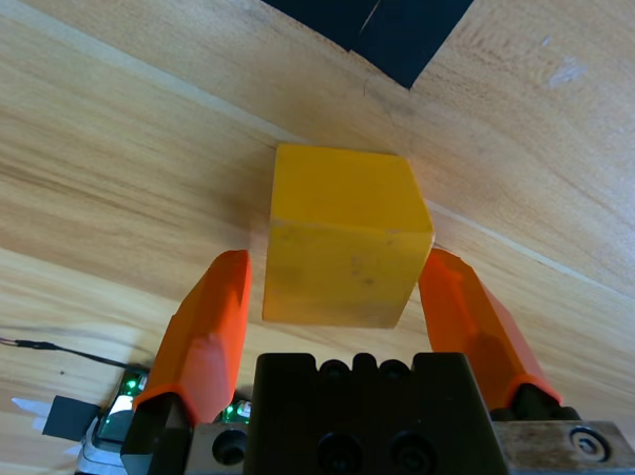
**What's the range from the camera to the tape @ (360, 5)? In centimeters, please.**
Estimated at 10.1 cm.

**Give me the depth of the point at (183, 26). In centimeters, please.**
That's 10.3 cm.

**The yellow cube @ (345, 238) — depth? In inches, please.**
4.0 in from the camera.

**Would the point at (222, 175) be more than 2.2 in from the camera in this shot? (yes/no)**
yes

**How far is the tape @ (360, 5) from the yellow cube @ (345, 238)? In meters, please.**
0.057 m or so.

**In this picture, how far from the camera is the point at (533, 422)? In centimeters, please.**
The point at (533, 422) sits about 7.7 cm away.

